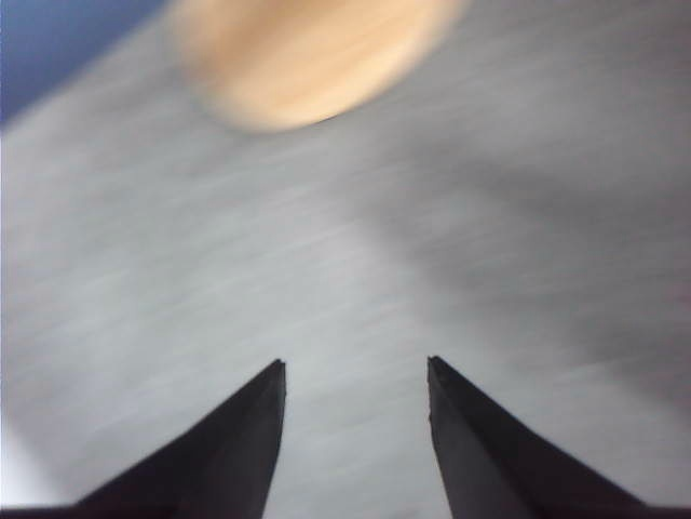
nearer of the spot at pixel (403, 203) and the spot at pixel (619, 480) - The spot at pixel (619, 480)
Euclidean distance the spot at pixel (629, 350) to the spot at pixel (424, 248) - 8.0 cm
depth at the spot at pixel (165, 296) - 26.3 cm
